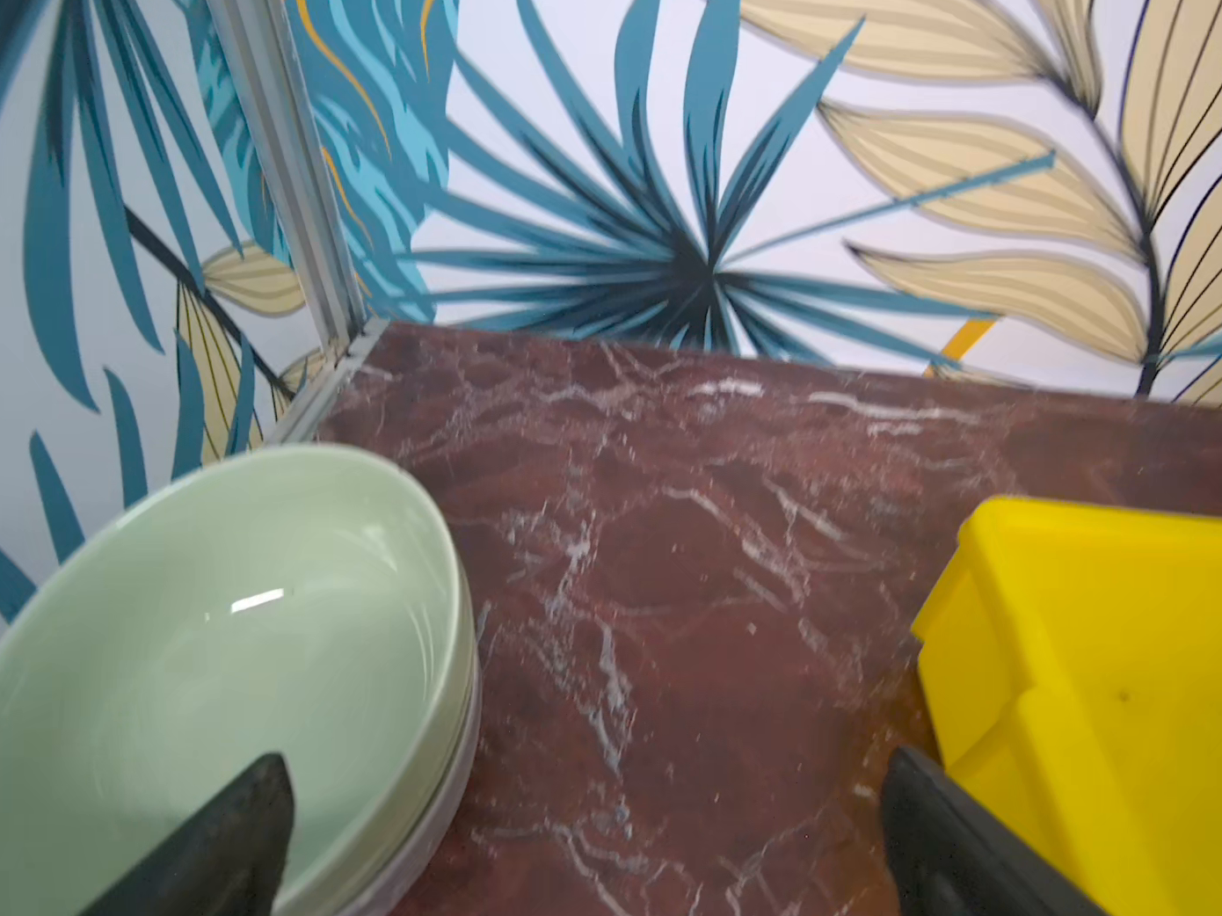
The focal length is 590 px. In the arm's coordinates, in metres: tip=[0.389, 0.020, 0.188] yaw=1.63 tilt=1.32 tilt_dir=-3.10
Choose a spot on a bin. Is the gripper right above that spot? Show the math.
Bin: pixel (1167, 643)
Spot straight below the gripper: below the image
Offset right in the image: about 0.274 m
Offset up in the image: about 0.103 m
Image right, in the arm's axes = (cos(yaw), sin(yaw)) = (cos(1.63), sin(1.63)) = (-0.059, 0.998)
Image up, in the arm's axes = (-sin(yaw), cos(yaw)) = (-0.998, -0.059)
Move = offset right * image right + offset up * image up = 0.274 * (-0.059, 0.998) + 0.103 * (-0.998, -0.059) = (-0.119, 0.267) m
New position = tip + move = (0.389, 0.020) + (-0.119, 0.267) = (0.270, 0.287) m
Distance to move = sqrt((-0.119)^2 + 0.267^2) = 0.292 m
Lined up (within 0.02 m)? 0.292 >= 0.02, so no
